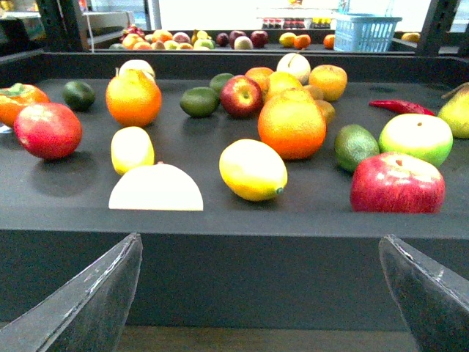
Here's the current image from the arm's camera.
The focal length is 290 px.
the red apple vs the shelf tray closest ... red apple
the red chilli camera range (mm) ... 596
the lemon range from camera (mm) ... 308
